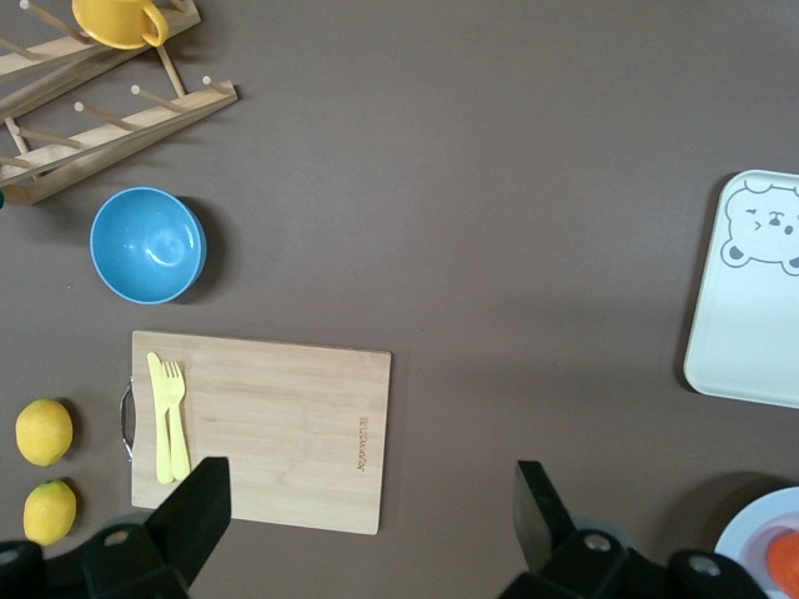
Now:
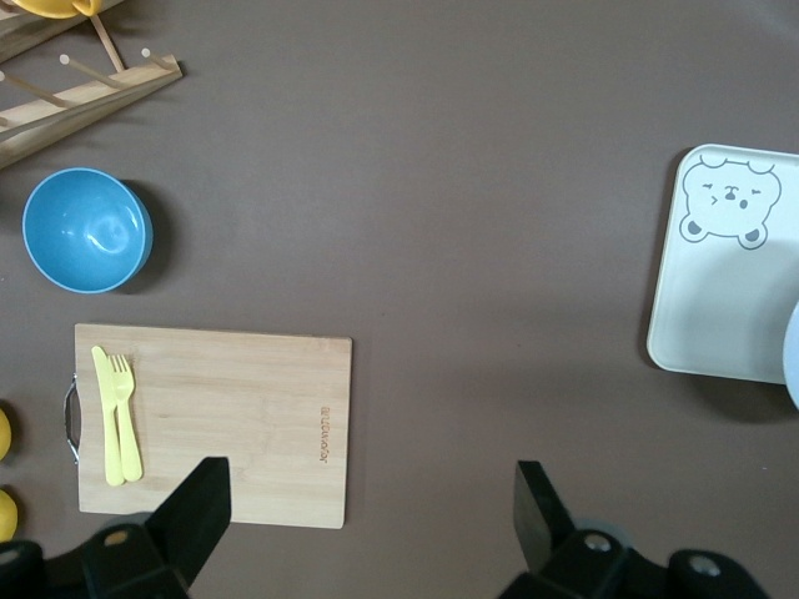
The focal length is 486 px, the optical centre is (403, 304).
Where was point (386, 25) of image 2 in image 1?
[433, 51]
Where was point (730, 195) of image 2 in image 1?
[775, 221]
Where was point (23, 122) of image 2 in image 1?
[93, 145]
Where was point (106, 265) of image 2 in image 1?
[163, 277]
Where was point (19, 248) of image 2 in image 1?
[85, 260]
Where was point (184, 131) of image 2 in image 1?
[237, 151]
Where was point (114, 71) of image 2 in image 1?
[175, 96]
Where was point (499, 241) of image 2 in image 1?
[538, 262]
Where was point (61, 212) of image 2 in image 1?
[124, 227]
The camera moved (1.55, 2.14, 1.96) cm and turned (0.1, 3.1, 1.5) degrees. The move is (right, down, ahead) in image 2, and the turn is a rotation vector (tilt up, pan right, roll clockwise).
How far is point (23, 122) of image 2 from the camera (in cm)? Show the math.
Match in image 1: (93, 145)
Lens distortion: small
With the camera's turn undone = (93, 145) rotated by (-0.1, -3.1, -1.5) degrees = (51, 149)
Disparity in x = 51 - 23 = 28 px
Pixels from centre = 51 - 403 = -352 px
Depth = (focal length · move right - pixels from centre · move ahead) / disparity = (486 · 1.55 - (-352) · 1.96) / 28 = (753.3 - (-689.92)) / 28 = 1443.22 / 28 = 51.5 cm
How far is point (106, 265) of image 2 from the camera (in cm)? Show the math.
Match in image 1: (163, 277)
Lens distortion: small
With the camera's turn undone = (163, 277) rotated by (-0.1, -3.1, -1.5) degrees = (129, 284)
Disparity in x = 129 - 106 = 23 px
Pixels from centre = 129 - 403 = -274 px
Depth = (focal length · move right - pixels from centre · move ahead) / disparity = (486 · 1.55 - (-274) · 1.96) / 23 = (753.3 - (-537.04)) / 23 = 1290.34 / 23 = 56.1 cm
